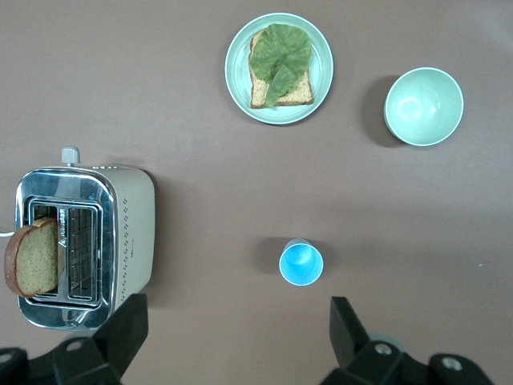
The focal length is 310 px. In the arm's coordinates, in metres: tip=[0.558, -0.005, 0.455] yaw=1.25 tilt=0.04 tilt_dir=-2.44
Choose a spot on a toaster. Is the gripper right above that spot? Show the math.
Toaster: at (84, 245)
Where the gripper would land: (261, 211)
Offset right in the image ~ -0.281 m
Offset up in the image ~ -0.034 m
Image right, in the arm's axes = (cos(yaw), sin(yaw)) = (cos(1.25), sin(1.25)) = (0.315, 0.949)
Image up, in the arm's axes = (-sin(yaw), cos(yaw)) = (-0.949, 0.315)
Move = offset right * image right + offset up * image up = -0.281 * (0.315, 0.949) + (-0.034) * (-0.949, 0.315) = (-0.056, -0.277) m
New position = tip + move = (0.558, -0.005) + (-0.056, -0.277) = (0.502, -0.282) m
Distance to move = sqrt((-0.056)**2 + (-0.277)**2) = 0.283 m
Lined up (within 0.02 m)? 0.283 >= 0.02, so no
